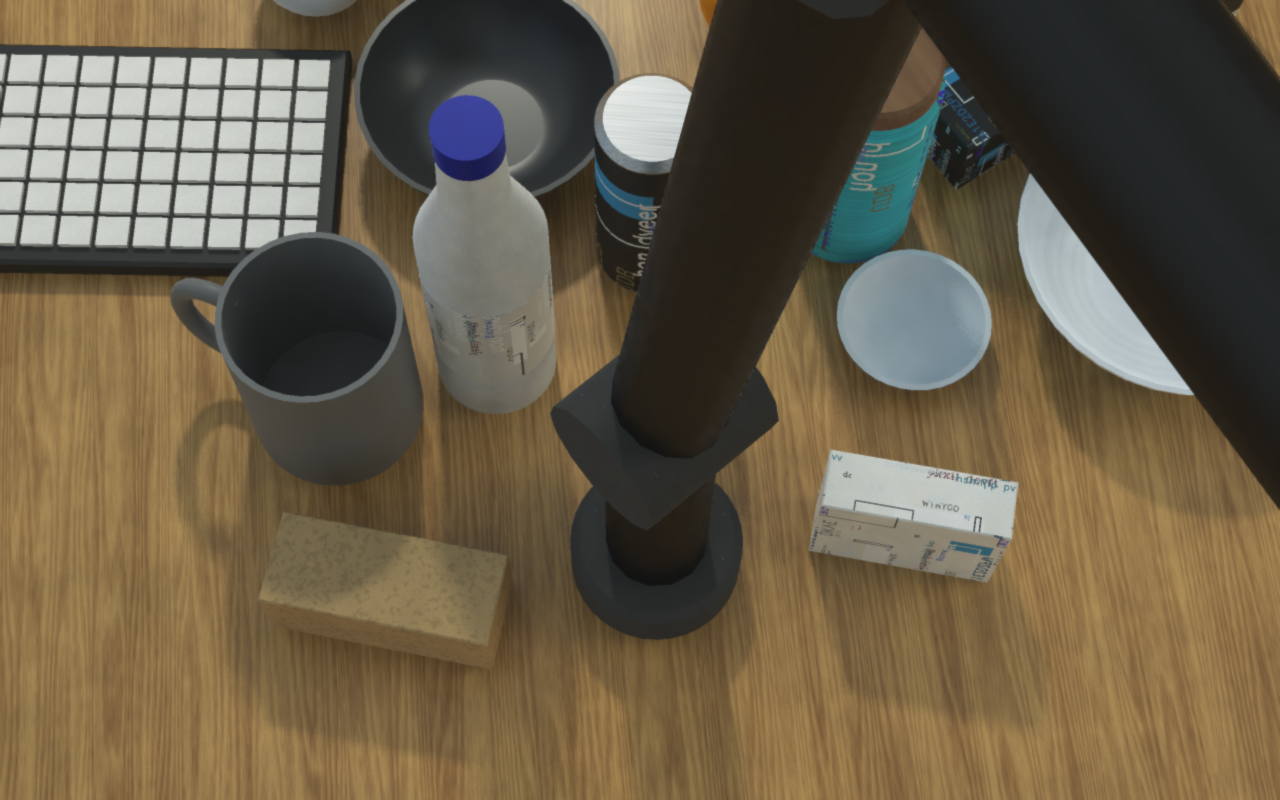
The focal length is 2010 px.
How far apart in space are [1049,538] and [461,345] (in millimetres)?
302

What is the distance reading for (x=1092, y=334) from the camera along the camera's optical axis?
1.012 meters

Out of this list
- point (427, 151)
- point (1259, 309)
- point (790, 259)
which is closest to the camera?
point (1259, 309)

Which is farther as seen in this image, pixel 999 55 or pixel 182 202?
pixel 182 202

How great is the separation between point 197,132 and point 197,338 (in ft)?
0.365

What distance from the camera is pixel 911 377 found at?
3.305 ft

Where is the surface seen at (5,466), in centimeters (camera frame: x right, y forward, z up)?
(-31.3, 99.1, -3.3)

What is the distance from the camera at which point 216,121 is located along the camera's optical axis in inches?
41.38

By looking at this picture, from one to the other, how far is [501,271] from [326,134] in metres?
0.223

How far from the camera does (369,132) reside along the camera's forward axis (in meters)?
1.019

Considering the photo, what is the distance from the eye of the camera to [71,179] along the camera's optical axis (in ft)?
3.396

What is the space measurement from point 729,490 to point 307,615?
0.214 m

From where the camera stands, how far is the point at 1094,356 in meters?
0.971

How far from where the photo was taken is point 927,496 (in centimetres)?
92.1

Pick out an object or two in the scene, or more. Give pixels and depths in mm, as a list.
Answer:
- mug (314,346): 1013 mm
- bottle (484,265): 864 mm

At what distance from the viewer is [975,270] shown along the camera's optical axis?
1.039 meters

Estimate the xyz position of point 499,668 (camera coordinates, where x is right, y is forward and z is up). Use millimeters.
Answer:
(-67, 955, -128)

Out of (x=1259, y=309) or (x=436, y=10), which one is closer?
(x=1259, y=309)
